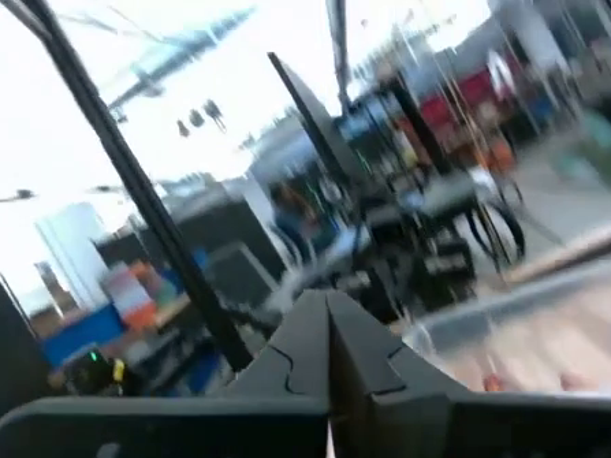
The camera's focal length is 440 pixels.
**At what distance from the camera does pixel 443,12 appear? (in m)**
5.11 meters

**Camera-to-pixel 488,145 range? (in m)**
5.60 meters

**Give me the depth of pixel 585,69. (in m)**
5.19 meters

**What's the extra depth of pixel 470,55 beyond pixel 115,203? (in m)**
0.78 meters

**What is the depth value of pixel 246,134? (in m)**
5.11 meters

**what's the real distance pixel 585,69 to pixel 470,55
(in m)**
1.25 meters

